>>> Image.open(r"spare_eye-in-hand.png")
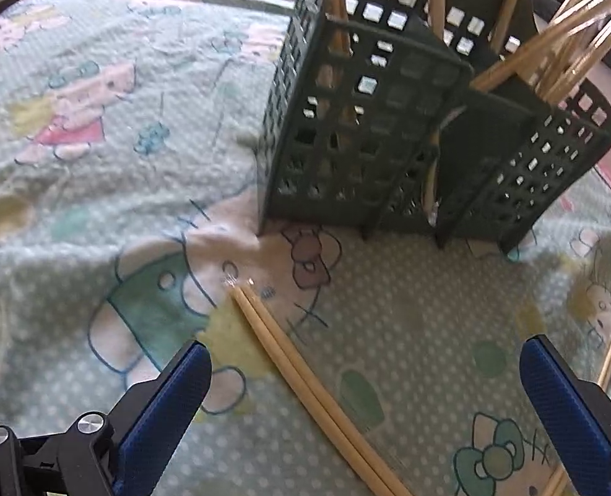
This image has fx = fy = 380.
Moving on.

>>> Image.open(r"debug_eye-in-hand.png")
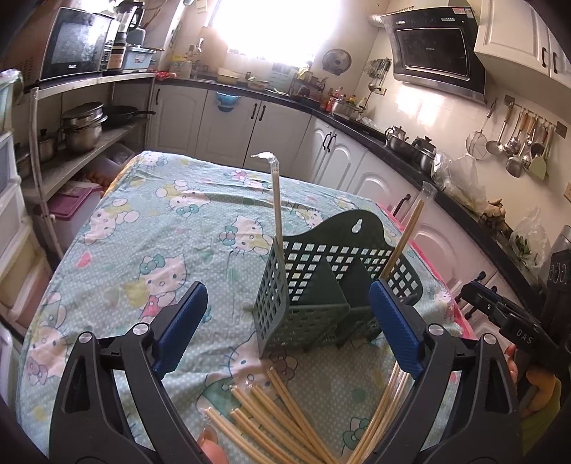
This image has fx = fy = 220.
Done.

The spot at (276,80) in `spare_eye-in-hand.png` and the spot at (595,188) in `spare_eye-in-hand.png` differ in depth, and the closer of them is the spot at (276,80) in `spare_eye-in-hand.png`.
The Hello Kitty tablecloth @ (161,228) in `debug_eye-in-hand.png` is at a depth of 12.5 inches.
